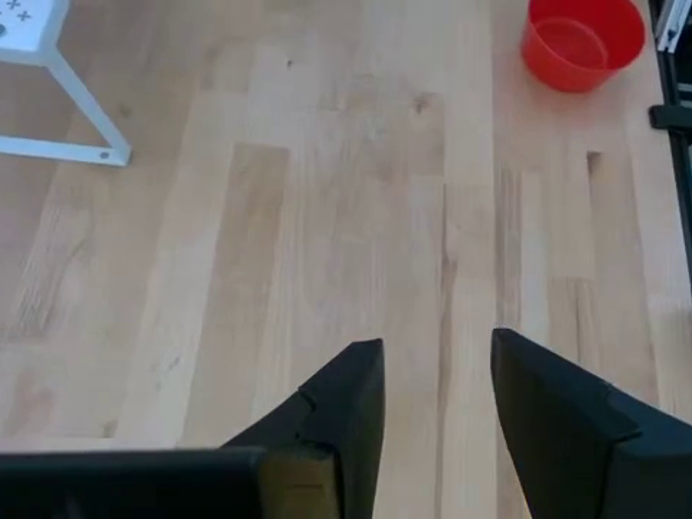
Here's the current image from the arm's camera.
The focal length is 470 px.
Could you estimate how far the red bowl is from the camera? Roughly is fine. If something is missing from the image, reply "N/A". 19 inches
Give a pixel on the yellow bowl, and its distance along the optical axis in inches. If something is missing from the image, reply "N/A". N/A
